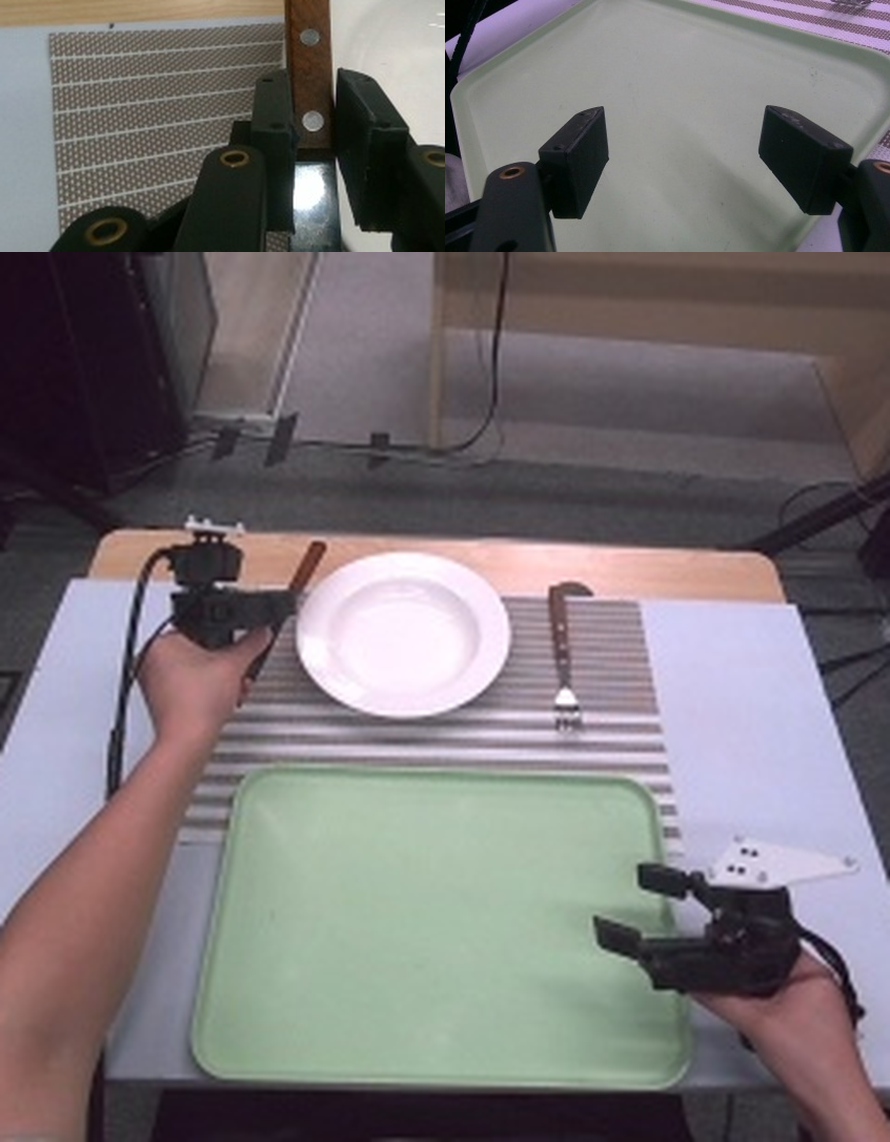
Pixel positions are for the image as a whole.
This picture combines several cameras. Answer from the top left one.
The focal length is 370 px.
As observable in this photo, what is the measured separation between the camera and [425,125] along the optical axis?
7.18 inches

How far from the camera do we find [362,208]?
7.7cm

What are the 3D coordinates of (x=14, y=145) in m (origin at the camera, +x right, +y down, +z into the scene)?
(-0.080, 0.007, 0.156)

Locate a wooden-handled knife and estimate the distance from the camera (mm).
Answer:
[305, 31], 99 mm

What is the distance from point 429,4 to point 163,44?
15.3 cm

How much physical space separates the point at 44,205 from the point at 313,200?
0.108m

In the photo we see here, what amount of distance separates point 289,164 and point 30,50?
143 mm

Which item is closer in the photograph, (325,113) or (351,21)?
(325,113)

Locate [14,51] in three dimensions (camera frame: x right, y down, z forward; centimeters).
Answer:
(-8.9, -3.2, 17.1)

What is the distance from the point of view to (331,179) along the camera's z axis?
8.8 centimetres

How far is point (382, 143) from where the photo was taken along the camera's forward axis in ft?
0.232

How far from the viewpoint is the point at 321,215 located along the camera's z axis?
8.3cm

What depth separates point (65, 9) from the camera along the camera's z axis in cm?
20.8

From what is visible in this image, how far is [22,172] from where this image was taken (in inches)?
6.03

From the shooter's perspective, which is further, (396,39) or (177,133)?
(396,39)

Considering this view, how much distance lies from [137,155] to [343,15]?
4.51 inches

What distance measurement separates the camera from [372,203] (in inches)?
2.99

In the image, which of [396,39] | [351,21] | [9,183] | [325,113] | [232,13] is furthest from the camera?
[232,13]
